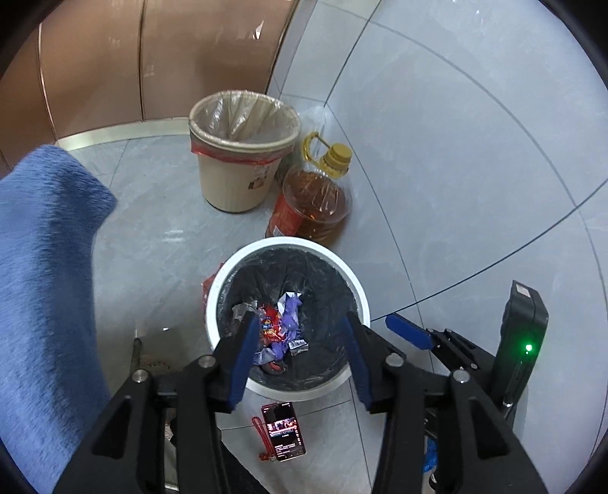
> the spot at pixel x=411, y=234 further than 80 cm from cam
no
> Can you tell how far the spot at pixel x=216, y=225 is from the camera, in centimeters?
63.0 cm
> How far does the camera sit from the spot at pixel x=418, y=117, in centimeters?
30.4 cm
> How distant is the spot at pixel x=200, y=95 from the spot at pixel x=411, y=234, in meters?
0.782 m
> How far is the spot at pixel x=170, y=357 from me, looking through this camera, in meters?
0.446 m
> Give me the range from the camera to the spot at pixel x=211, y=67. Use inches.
20.6 in
